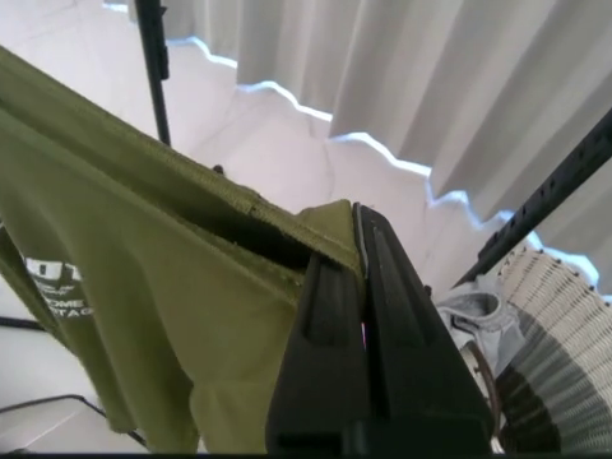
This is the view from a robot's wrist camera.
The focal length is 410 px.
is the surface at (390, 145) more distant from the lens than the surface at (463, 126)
Yes
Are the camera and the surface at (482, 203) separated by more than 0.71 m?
Yes
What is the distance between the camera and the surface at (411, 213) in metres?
1.35
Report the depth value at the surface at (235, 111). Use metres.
1.49
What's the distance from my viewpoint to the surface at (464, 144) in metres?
1.23
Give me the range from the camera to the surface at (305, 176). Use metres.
1.36
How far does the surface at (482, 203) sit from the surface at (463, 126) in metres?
0.27
